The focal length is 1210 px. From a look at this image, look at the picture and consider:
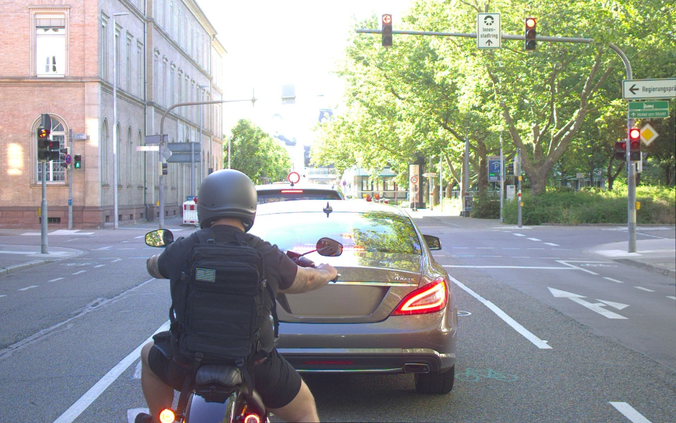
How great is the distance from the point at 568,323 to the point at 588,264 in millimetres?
12605

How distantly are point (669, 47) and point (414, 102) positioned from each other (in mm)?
24493

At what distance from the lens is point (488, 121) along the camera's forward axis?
68844 mm

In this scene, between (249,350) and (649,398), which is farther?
(649,398)

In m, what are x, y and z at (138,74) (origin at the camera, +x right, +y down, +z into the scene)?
(-9.02, -6.02, 55.15)

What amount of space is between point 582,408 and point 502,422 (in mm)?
871

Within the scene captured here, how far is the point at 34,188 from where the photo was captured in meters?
48.4

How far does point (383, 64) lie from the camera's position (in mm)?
74740

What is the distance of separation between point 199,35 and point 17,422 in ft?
229

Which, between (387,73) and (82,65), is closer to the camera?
(82,65)

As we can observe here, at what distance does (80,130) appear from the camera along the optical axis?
48324mm

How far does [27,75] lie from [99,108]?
3169mm

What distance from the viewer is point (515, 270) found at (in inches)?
935

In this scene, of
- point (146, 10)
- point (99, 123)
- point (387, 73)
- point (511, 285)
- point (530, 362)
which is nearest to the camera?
point (530, 362)

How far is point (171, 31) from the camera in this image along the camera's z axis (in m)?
63.8

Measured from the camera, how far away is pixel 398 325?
7.92m

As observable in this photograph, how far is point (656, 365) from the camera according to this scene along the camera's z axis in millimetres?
10800

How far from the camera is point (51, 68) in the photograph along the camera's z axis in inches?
1920

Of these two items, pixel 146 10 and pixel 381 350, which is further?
pixel 146 10

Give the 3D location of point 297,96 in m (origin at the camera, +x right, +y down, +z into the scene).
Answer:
(-1.64, -4.73, 51.81)

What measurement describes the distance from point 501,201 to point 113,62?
28.8 metres

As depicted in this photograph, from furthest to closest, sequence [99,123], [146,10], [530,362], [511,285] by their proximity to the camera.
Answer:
[146,10] → [99,123] → [511,285] → [530,362]

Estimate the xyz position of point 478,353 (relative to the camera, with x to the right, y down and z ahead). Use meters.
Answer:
(1.35, 1.37, 11.41)
